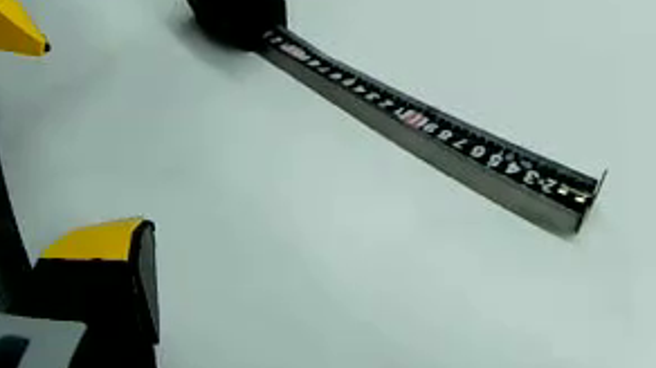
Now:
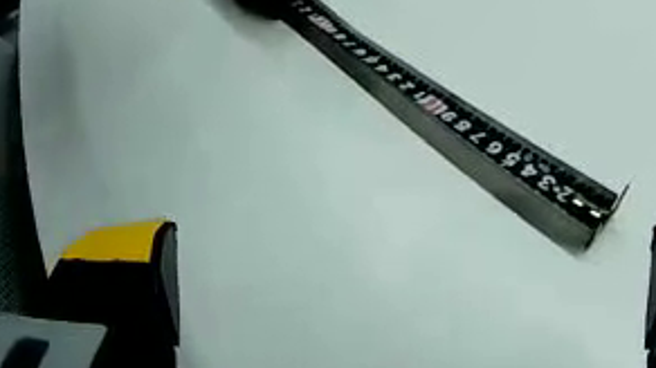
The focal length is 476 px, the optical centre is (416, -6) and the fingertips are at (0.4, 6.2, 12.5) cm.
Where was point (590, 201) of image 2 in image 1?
[573, 188]
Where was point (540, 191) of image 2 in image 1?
[526, 186]
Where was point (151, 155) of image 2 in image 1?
[132, 181]
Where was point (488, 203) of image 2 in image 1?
[474, 200]
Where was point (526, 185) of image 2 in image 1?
[512, 181]
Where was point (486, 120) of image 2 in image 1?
[466, 127]
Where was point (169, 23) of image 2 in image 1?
[139, 59]
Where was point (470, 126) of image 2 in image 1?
[452, 135]
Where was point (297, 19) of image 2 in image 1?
[269, 49]
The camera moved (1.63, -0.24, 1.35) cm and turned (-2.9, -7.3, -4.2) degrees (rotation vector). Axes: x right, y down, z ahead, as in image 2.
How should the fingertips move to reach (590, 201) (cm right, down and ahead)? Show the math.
Same point in image 1: (573, 188)
Lens distortion: too large to triangulate
Estimated depth ≈ 17.4 cm
Right of the camera ≈ 7.2 cm
Down from the camera ≈ 8.5 cm
From the fingertips = (right, down, depth) - fingertips = (7.2, 8.5, 17.4) - (0.4, 6.2, 12.5) = (6.8, 2.3, 4.9) cm
Is that point where the fingertips would close? no
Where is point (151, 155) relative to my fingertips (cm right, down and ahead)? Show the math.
Same point in image 1: (132, 181)
Lens distortion: too large to triangulate
Estimated depth ≈ 21.6 cm
Right of the camera ≈ -14.2 cm
Down from the camera ≈ 8.6 cm
From the fingertips = (right, down, depth) - fingertips = (-14.2, 8.6, 21.6) - (0.4, 6.2, 12.5) = (-14.6, 2.4, 9.1) cm
Is that point where the fingertips would close? no
